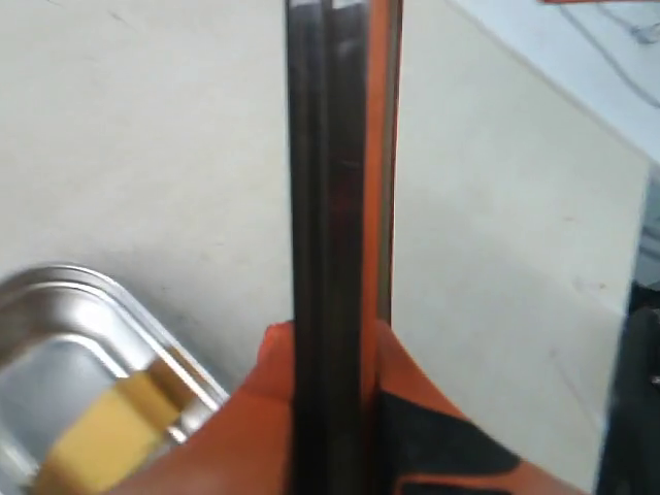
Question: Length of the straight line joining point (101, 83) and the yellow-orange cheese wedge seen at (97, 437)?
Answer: 27.0 cm

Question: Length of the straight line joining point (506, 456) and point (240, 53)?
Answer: 46.7 cm

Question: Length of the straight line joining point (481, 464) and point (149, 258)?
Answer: 30.1 cm

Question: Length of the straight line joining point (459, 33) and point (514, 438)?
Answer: 51.3 cm

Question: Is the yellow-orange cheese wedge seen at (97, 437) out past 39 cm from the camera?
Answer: no

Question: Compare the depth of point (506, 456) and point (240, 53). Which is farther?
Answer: point (240, 53)

